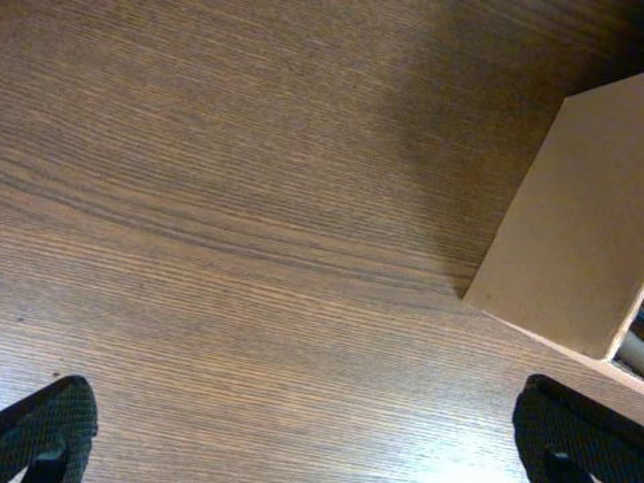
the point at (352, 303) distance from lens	0.244 m
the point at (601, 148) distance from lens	0.207 m
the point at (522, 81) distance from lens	0.250 m
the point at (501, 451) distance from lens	0.267 m
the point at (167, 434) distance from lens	0.233 m
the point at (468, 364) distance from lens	0.259 m
